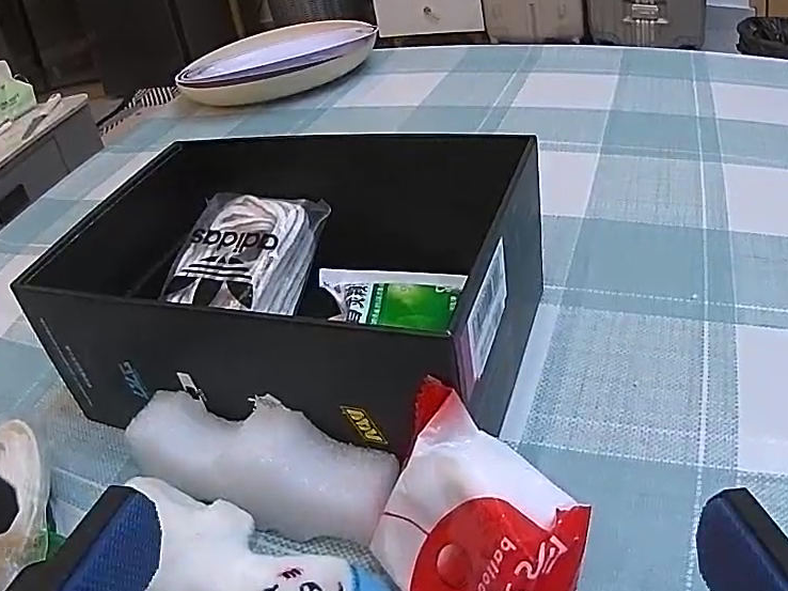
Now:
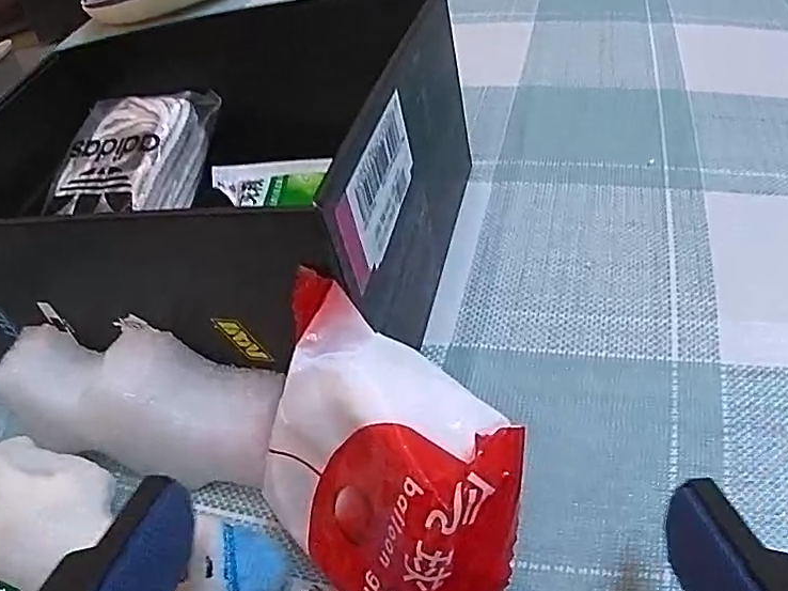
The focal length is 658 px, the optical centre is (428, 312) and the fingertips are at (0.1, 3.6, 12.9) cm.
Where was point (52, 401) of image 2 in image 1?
[188, 458]
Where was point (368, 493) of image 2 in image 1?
[469, 549]
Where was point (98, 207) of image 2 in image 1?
[218, 293]
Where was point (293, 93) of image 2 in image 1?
[395, 213]
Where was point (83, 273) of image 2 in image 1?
[222, 354]
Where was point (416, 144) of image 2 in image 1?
[510, 278]
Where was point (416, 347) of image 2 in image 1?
[504, 443]
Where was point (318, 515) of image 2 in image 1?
[422, 564]
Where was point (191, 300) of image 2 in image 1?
[322, 390]
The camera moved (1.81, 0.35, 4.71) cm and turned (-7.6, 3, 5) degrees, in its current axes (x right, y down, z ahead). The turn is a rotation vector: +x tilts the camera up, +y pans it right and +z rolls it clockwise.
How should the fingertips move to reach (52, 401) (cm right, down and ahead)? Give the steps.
In image 1: (188, 458)
Lens distortion: too large to triangulate
Depth ≈ 17.0 cm
Right of the camera ≈ -11.1 cm
Down from the camera ≈ 2.6 cm
Offset = (right, down, depth) − fingertips = (-11.1, 2.6, 17.0) − (0.1, 3.6, 12.9) = (-11.2, -1.0, 4.1) cm
Between the fingers? no
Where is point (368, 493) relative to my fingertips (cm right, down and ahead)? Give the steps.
In image 1: (469, 549)
Lens distortion: small
Without the rotation = (469, 549) rotated by (7.6, -3, -5) degrees = (450, 451)
Disparity in x = 450 − 368 = 82 px
Pixels from centre = 450 − 428 = 22 px
Depth = (focal length × move right − pixels from centre × move ahead) / disparity = (658 × 1.81 − 22 × 4.71) / 82 = (1190.98 − 103.62) / 82 = 1087.36 / 82 = 13.3 cm
Right of the camera ≈ -1.3 cm
Down from the camera ≈ 3.8 cm
Offset = (right, down, depth) − fingertips = (-1.3, 3.8, 13.3) − (0.1, 3.6, 12.9) = (-1.4, 0.2, 0.4) cm
Between the fingers? yes
